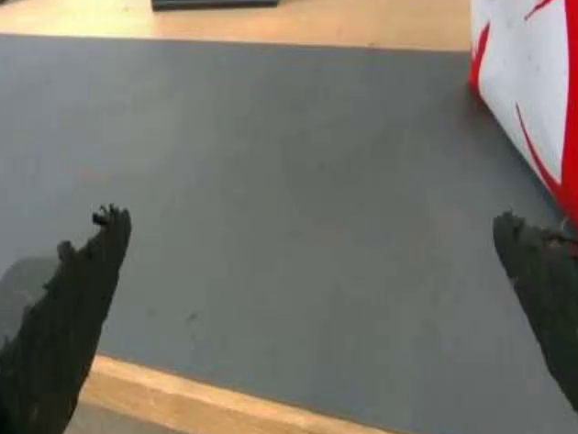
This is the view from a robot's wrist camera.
1. Say the depth of the spot at [408, 127]. Round it. Tell me briefly.
About 39 centimetres.
2. Say the depth of the spot at [263, 51]. Round it. Tell me briefly.
About 55 centimetres.
3. Say the depth of the spot at [476, 232]. Round it. Tell me briefly.
About 29 centimetres.
4. Say the depth of the spot at [568, 173]. Round it. Tell me briefly.
About 25 centimetres.
5. Say the depth of the spot at [116, 15]. Round it. Tell me briefly.
About 71 centimetres.
